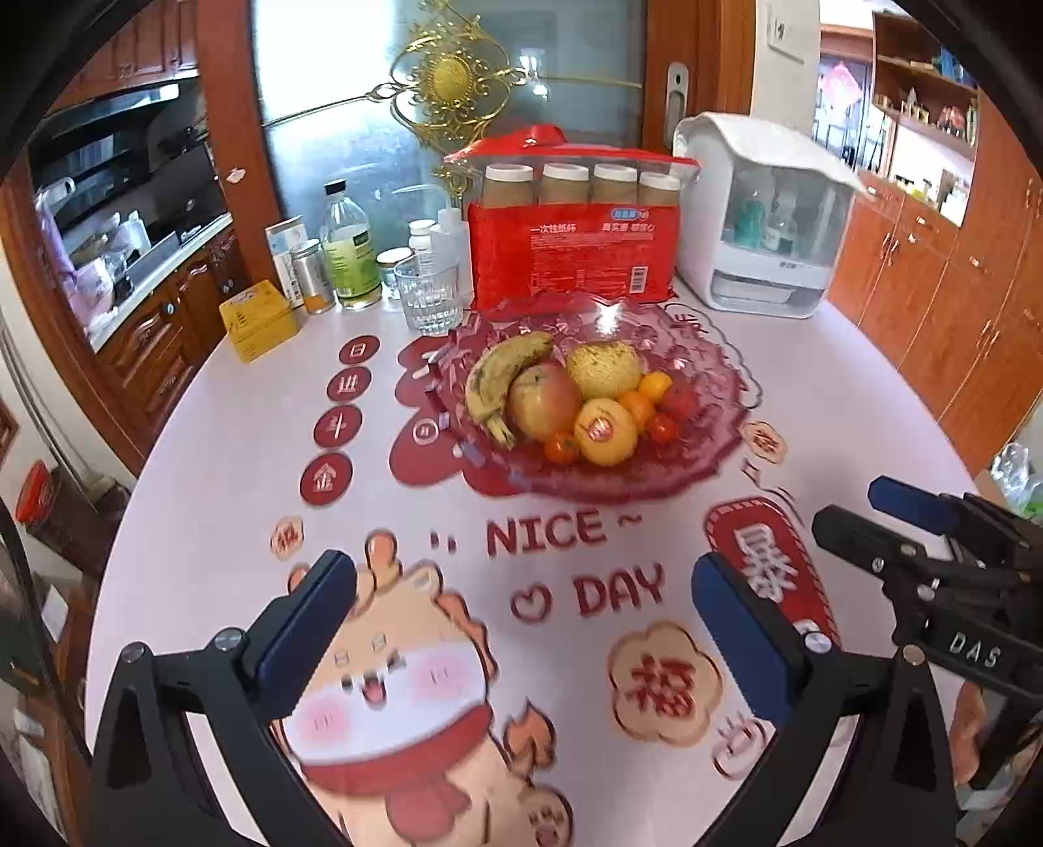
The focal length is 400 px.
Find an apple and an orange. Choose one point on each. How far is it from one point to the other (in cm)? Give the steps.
Apple: at (545, 401), depth ≈ 32.6 cm
Orange: at (639, 404), depth ≈ 34.5 cm
Difference in the image plane ≈ 8.5 cm
Depth difference = 34.5 - 32.6 = 1.9 cm
Total distance = √(difference in the image plane² + depth difference²) = √(8.5² + 1.9²) = 8.7 cm
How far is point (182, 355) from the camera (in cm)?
111.2
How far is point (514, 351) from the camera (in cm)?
36.3
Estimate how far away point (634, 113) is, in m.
0.463
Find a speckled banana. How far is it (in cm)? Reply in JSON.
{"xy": [505, 359], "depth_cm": 35.2}
